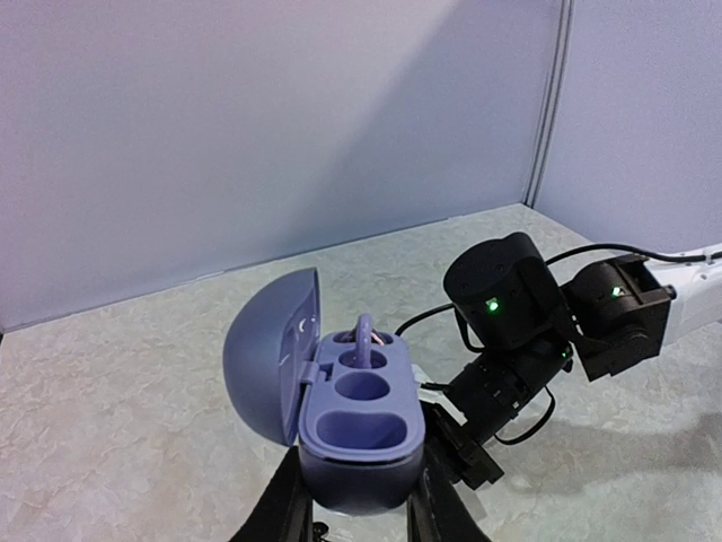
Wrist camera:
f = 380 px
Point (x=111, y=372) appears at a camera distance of 0.376 m.
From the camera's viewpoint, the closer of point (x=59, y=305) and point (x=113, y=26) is point (x=113, y=26).
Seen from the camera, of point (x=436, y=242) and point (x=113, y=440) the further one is point (x=436, y=242).
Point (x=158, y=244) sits 0.506 m from the camera.
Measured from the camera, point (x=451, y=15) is 0.566 m away.
